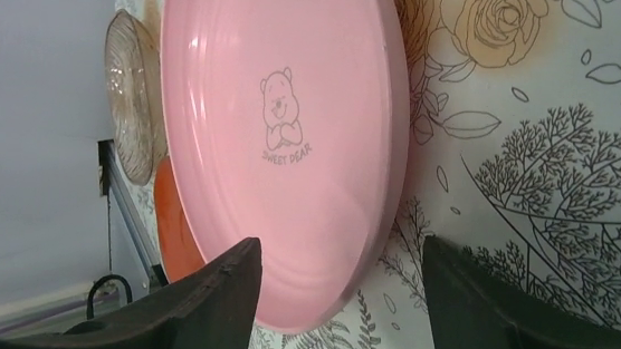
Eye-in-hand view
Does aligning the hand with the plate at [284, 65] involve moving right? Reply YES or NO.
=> NO
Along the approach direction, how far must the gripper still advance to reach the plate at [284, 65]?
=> Close to 90 mm.
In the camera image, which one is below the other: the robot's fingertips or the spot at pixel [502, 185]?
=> The robot's fingertips appear below the spot at pixel [502, 185] in the camera image.
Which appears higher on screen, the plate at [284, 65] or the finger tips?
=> In the camera image, the plate at [284, 65] appears higher than the finger tips.
